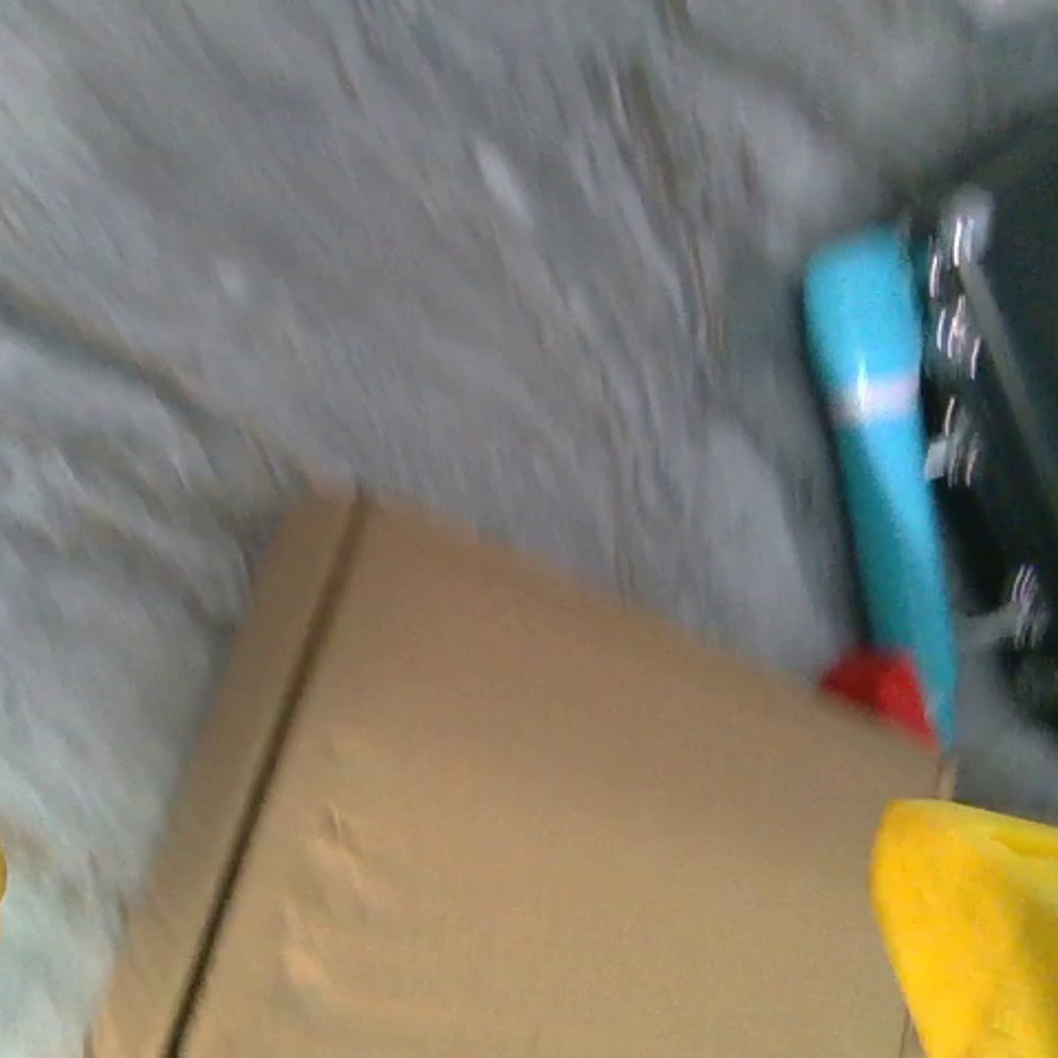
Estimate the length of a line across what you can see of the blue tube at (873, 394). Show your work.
True size ≈ 18.2 cm
Edge pixels: (852, 239), (909, 654)
Apparent size = √((909 - 852)² + (654 - 239)²) = 419 px
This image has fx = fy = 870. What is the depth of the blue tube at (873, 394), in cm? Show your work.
Depth = focal length × true size / apparent size = 870 × 18.2 / 419 = 37.8 cm
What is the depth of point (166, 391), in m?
0.26
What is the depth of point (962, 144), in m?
0.47
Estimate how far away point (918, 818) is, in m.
0.09
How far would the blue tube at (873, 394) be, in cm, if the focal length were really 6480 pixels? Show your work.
Depth = focal length × true size / apparent size = 6480 × 18.2 / 419 = 281.5 cm
